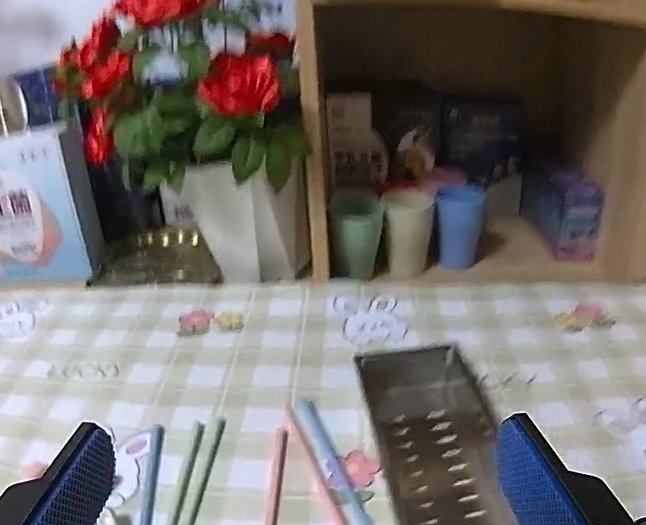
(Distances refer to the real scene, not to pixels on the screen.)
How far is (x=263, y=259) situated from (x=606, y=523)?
0.61 metres

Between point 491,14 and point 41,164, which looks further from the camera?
point 491,14

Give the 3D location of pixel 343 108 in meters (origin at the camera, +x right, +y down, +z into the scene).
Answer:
(0.031, -0.228, 0.754)

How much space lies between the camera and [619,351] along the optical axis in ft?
1.65

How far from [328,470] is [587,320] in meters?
0.36

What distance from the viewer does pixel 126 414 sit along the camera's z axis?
0.45 m

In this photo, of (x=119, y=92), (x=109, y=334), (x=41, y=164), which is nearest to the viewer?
(x=119, y=92)

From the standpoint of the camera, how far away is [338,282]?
653 millimetres

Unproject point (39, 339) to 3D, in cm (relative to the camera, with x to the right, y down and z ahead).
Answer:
(-34.2, 9.0, 56.5)

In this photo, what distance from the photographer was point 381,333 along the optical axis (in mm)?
557

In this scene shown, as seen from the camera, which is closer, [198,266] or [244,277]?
[244,277]

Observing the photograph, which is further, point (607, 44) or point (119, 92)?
point (607, 44)

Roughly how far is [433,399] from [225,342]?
0.754 ft

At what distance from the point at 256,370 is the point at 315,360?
59 mm

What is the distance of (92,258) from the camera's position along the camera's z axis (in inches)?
29.76

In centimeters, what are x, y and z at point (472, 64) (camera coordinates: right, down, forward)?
(26.0, -34.3, 84.0)

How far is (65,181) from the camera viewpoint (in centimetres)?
68.6

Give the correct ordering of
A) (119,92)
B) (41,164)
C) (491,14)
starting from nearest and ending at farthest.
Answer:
(119,92), (41,164), (491,14)

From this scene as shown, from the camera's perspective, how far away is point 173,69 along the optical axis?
0.50 metres

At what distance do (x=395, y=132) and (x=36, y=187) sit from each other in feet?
1.77

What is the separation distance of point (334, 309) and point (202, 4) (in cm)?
36.3

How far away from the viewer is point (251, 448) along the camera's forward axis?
16.25 inches

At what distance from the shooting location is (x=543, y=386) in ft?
1.51
